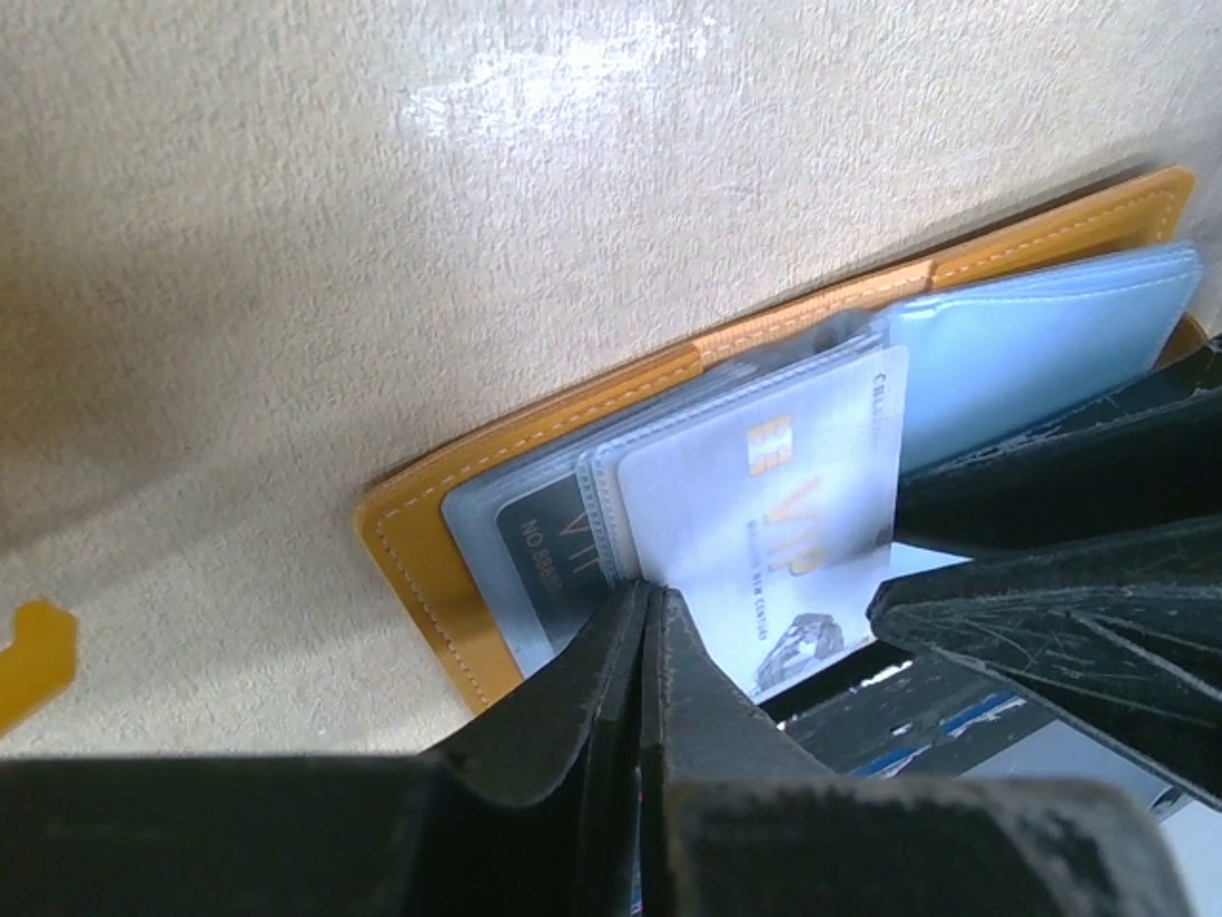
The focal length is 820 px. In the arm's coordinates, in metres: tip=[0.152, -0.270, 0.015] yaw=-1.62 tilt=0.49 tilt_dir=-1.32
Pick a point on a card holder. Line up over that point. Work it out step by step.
Card holder: pixel (1125, 218)
Spot straight below the gripper: (620, 558)
Error right in the image ≈ 0.102 m
Error up in the image ≈ 0.052 m
Image right, in the arm's axes = (cos(yaw), sin(yaw)) = (cos(-1.62), sin(-1.62)) = (-0.049, -0.999)
Image up, in the arm's axes = (-sin(yaw), cos(yaw)) = (0.999, -0.049)
Move = error right × image right + error up × image up = 0.102 × (-0.049, -0.999) + 0.052 × (0.999, -0.049) = (0.047, -0.104) m
Goal = tip + move = (0.152, -0.270) + (0.047, -0.104) = (0.199, -0.374) m
Length of the move = √(0.047² + (-0.104)²) = 0.114 m
Lined up already (within 0.02 m)? 0.114 ≥ 0.02, so no
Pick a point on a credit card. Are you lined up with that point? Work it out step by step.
Credit card: pixel (758, 488)
Spot straight below the gripper: (620, 558)
Error right in the image ≈ 0.023 m
Error up in the image ≈ 0.017 m
Image right, in the arm's axes = (cos(yaw), sin(yaw)) = (cos(-1.62), sin(-1.62)) = (-0.049, -0.999)
Image up, in the arm's axes = (-sin(yaw), cos(yaw)) = (0.999, -0.049)
Move = error right × image right + error up × image up = 0.023 × (-0.049, -0.999) + 0.017 × (0.999, -0.049) = (0.016, -0.024) m
Goal = tip + move = (0.152, -0.270) + (0.016, -0.024) = (0.168, -0.294) m
Length of the move = √(0.016² + (-0.024)²) = 0.029 m
Lined up (within 0.02 m)? 0.029 ≥ 0.02, so no
